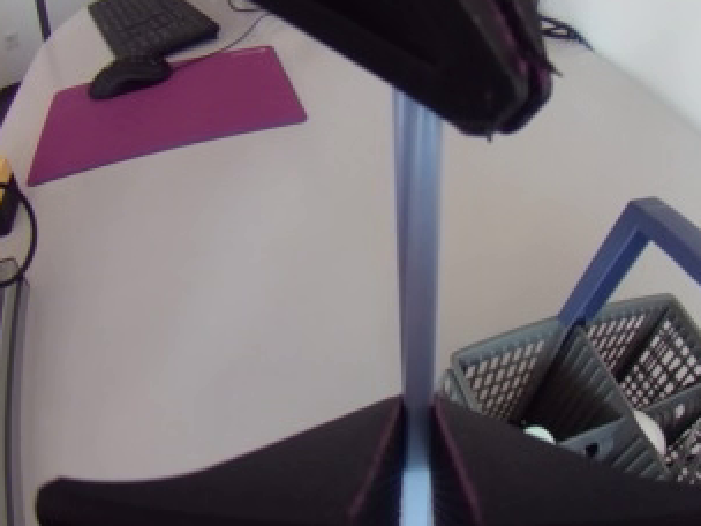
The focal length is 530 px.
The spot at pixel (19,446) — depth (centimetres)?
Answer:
31.7 cm
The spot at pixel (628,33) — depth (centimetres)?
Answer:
74.1 cm
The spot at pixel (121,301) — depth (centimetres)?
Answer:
41.6 cm
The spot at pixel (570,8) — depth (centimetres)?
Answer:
85.3 cm
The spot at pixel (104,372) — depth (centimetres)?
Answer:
36.7 cm
